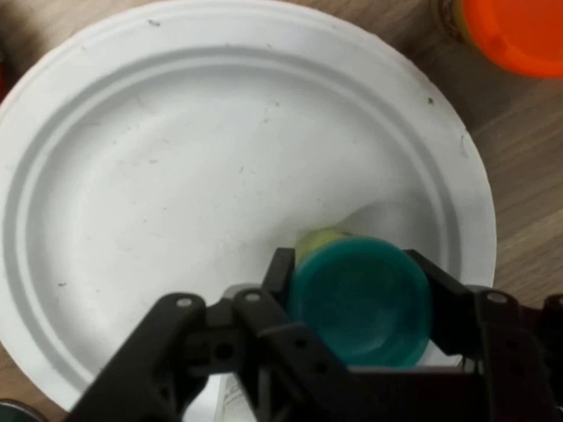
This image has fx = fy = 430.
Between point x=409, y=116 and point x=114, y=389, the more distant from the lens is point x=409, y=116.
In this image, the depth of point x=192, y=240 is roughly 7.6 inches.
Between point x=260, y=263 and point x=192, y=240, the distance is 1.3 inches.
